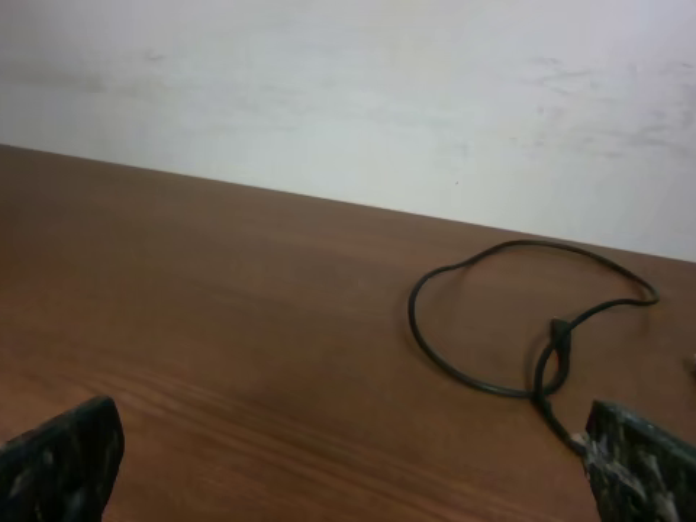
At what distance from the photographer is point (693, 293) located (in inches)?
19.02

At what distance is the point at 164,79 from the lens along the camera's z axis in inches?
26.69

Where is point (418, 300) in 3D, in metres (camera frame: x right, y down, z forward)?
(0.068, 0.039, 0.456)

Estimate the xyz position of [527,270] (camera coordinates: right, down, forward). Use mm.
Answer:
(197, 10, 515)

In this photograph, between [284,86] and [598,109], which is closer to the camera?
[598,109]

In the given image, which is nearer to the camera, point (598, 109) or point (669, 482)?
point (669, 482)

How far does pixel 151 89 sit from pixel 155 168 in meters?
0.12

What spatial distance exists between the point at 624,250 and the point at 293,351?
0.43 metres

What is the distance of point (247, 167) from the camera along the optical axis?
2.286 feet

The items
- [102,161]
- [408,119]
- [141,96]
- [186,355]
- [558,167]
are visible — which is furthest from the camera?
[102,161]

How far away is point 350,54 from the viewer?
574 mm

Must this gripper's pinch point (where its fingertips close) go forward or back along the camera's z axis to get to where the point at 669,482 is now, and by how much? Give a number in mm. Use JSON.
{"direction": "back", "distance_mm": 25}

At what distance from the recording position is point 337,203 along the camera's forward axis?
0.66 meters

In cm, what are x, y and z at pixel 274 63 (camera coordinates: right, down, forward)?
(-9.5, -25.8, 61.1)

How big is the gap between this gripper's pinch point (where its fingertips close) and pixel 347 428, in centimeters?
23.6

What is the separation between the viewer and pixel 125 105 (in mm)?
722

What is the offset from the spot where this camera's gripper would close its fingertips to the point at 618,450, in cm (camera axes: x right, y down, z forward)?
(4.7, -0.1, -1.2)

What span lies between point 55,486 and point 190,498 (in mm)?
222

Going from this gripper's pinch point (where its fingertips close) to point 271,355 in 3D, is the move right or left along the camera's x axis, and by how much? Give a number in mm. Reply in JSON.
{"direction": "left", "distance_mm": 62}

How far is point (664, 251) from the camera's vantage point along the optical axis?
1.805 feet

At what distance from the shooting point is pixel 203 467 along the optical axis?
0.29 meters

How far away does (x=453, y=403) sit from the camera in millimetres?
338

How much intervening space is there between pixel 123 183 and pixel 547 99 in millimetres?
593

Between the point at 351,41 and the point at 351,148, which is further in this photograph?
the point at 351,148

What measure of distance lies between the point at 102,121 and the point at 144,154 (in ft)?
0.28

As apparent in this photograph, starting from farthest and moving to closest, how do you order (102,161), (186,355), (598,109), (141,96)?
(102,161), (141,96), (598,109), (186,355)

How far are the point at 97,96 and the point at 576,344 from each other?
748 millimetres
